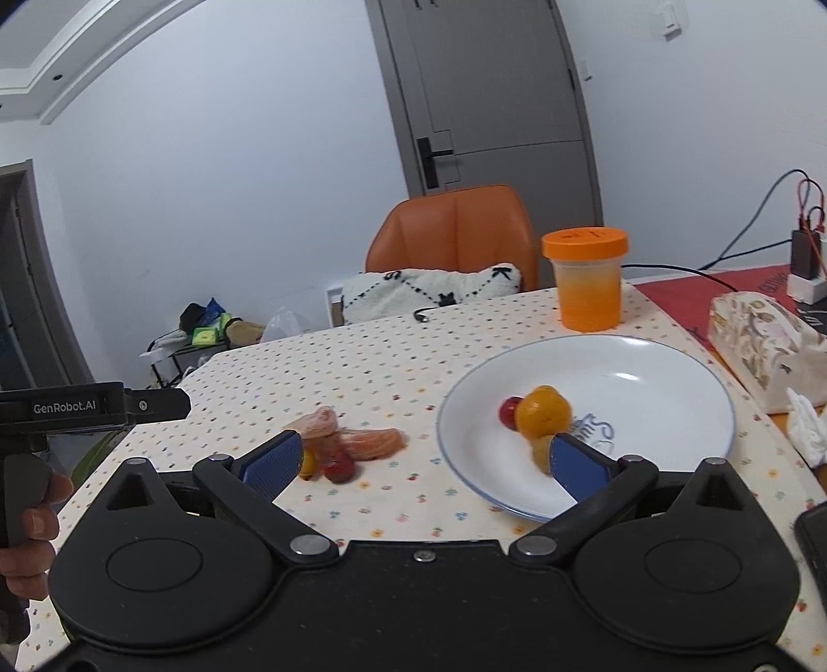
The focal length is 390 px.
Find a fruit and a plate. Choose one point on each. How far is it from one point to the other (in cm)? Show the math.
Fruit: pixel (544, 414), depth ≈ 24.7 cm
Plate: pixel (639, 395), depth ≈ 27.1 cm
Gap across the image ≈ 9.0 cm
Depth gap = 27.1 − 24.7 = 2.4 cm
Straight-line distance = √(gap across the image² + depth gap²) = √(9.0² + 2.4²) = 9.3 cm
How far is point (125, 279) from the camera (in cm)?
184.7
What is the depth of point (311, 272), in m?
1.825
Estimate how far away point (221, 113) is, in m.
1.498
